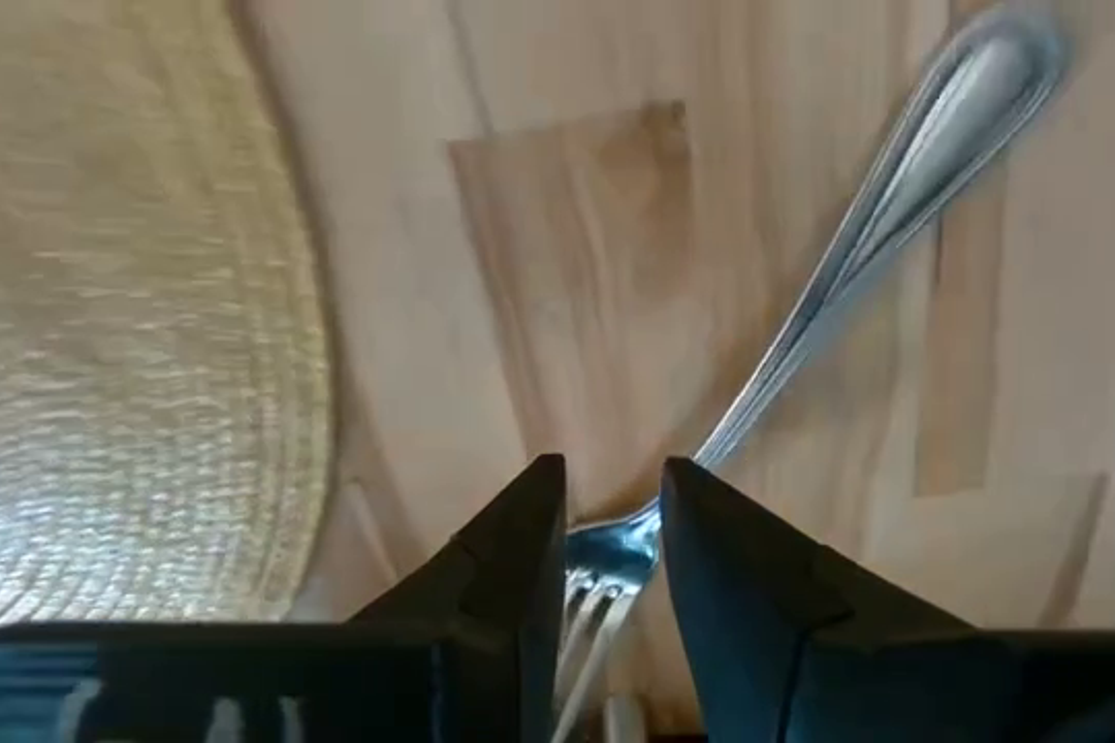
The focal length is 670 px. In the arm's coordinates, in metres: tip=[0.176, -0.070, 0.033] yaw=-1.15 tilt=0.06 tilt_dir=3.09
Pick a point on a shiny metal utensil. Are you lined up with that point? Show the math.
Shiny metal utensil: at (988, 83)
Where the gripper would land: (616, 390)
Error right in the picture ≈ 0.065 m
Error up in the picture ≈ 0.062 m
Picture right, in the arm's axes = (cos(yaw), sin(yaw)) = (cos(-1.15), sin(-1.15)) = (0.408, -0.913)
Picture up, in the arm's axes = (-sin(yaw), cos(yaw)) = (0.913, 0.408)
Move = error right * picture right + error up * picture up = 0.065 * (0.408, -0.913) + 0.062 * (0.913, 0.408) = (0.083, -0.034) m
New position = tip + move = (0.176, -0.070) + (0.083, -0.034) = (0.259, -0.104) m
Distance to move = sqrt(0.083^2 + (-0.034)^2) = 0.090 m
Lined up (within 0.02 m)? 0.090 >= 0.02, so no
